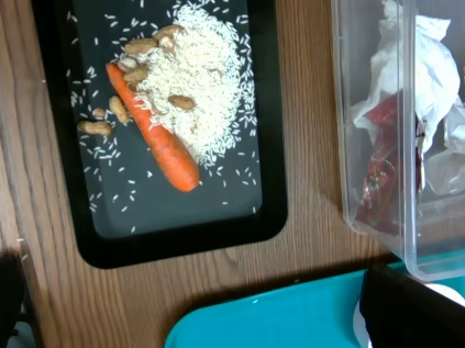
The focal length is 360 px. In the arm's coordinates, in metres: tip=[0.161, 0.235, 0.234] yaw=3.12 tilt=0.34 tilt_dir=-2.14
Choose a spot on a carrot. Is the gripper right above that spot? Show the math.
Carrot: at (176, 163)
Spot straight below the gripper: (145, 146)
Gap right in the picture ≈ 0.025 m
Gap up in the picture ≈ -0.012 m
Picture right, in the arm's axes = (cos(yaw), sin(yaw)) = (cos(3.12), sin(3.12)) = (-1.000, 0.022)
Picture up, in the arm's axes = (-sin(yaw), cos(yaw)) = (-0.022, -1.000)
Move = gap right · picture right + gap up · picture up = 0.025 · (-1.000, 0.022) + (-0.012) · (-0.022, -1.000) = (-0.025, 0.013) m
Target = tip + move = (0.161, 0.235) + (-0.025, 0.013) = (0.136, 0.248) m
Length of the move = √((-0.025)² + 0.013²) = 0.028 m
Lined up (within 0.02 m)? 0.028 ≥ 0.02, so no
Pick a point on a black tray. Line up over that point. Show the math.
Black tray: at (232, 214)
Spot straight below the gripper: (145, 146)
Gap right in the picture ≈ 0.085 m
Gap up in the picture ≈ -0.071 m
Picture right, in the arm's axes = (cos(yaw), sin(yaw)) = (cos(3.12), sin(3.12)) = (-1.000, 0.022)
Picture up, in the arm's axes = (-sin(yaw), cos(yaw)) = (-0.022, -1.000)
Move = gap right · picture right + gap up · picture up = 0.085 · (-1.000, 0.022) + (-0.071) · (-0.022, -1.000) = (-0.083, 0.073) m
Target = tip + move = (0.161, 0.235) + (-0.083, 0.073) = (0.078, 0.308) m
Length of the move = √((-0.083)² + 0.073²) = 0.111 m
Lined up already (within 0.02 m)? 0.111 ≥ 0.02, so no
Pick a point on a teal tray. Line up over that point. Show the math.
Teal tray: at (298, 315)
Spot straight below the gripper: (145, 146)
Gap right in the picture ≈ 0.163 m
Gap up in the picture ≈ -0.193 m
Picture right, in the arm's axes = (cos(yaw), sin(yaw)) = (cos(3.12), sin(3.12)) = (-1.000, 0.022)
Picture up, in the arm's axes = (-sin(yaw), cos(yaw)) = (-0.022, -1.000)
Move = gap right · picture right + gap up · picture up = 0.163 · (-1.000, 0.022) + (-0.193) · (-0.022, -1.000) = (-0.159, 0.197) m
Target = tip + move = (0.161, 0.235) + (-0.159, 0.197) = (0.002, 0.432) m
Length of the move = √((-0.159)² + 0.197²) = 0.253 m
Lined up already (within 0.02 m)? 0.253 ≥ 0.02, so no
